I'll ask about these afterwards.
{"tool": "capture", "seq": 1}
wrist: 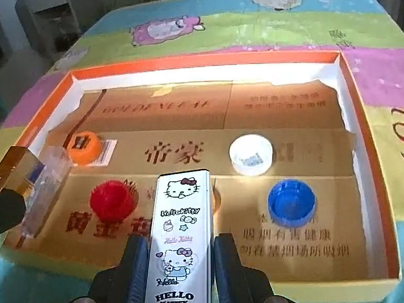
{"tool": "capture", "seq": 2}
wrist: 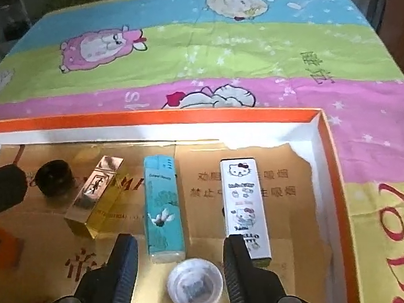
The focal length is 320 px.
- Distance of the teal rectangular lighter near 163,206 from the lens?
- 20.2 cm
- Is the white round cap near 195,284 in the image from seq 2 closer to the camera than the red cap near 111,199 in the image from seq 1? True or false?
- true
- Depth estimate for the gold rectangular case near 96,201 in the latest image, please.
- 20.3 cm
